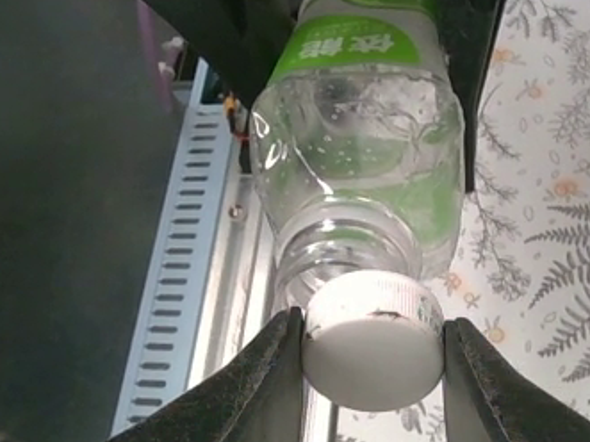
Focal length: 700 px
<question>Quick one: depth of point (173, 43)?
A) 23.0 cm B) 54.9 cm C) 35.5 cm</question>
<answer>B) 54.9 cm</answer>
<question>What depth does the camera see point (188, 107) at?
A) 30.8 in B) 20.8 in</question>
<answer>B) 20.8 in</answer>
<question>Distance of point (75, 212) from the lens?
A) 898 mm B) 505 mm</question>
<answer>B) 505 mm</answer>
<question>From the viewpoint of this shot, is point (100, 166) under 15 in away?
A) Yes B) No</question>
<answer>B) No</answer>
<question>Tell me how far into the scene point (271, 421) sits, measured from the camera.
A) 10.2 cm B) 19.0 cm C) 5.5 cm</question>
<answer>A) 10.2 cm</answer>
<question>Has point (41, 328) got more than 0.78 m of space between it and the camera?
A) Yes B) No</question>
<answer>B) No</answer>
